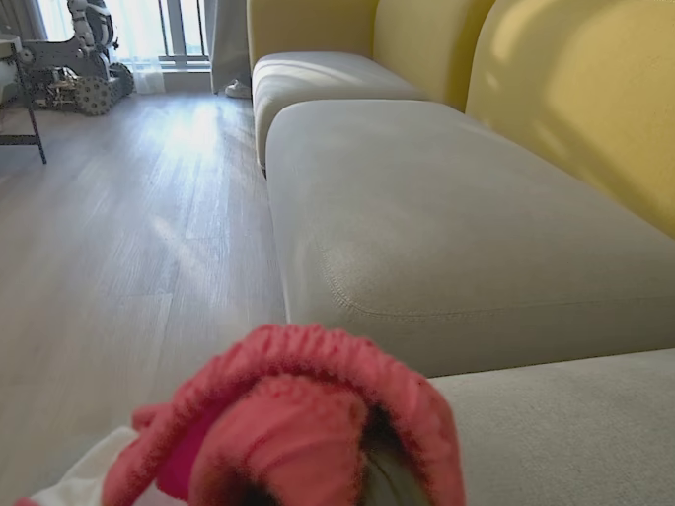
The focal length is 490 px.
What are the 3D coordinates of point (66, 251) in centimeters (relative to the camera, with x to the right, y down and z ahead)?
(-76.0, -0.4, 136.1)

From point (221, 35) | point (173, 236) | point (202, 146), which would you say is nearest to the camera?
point (173, 236)

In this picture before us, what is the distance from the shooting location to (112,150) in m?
2.170

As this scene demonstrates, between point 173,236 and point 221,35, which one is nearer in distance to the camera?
point 173,236

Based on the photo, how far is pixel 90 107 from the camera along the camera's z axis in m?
2.775

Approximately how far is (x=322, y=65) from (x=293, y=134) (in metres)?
0.835

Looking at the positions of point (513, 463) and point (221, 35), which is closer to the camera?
point (513, 463)

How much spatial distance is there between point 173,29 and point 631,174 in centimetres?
326.7

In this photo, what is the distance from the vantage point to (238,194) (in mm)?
1733

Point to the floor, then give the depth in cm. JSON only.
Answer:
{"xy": [192, 127], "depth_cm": 250.8}

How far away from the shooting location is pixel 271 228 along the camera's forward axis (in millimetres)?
1498

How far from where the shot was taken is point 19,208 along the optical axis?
1.607 metres

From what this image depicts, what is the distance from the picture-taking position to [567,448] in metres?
0.349

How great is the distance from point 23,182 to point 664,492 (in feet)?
6.875

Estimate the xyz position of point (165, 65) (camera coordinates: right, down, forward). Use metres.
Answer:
(-1.146, -1.243, 3.311)

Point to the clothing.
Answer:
(292, 392)

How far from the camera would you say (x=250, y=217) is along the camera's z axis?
1566 mm

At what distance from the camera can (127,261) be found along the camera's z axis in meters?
1.313

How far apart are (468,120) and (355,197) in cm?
59.5
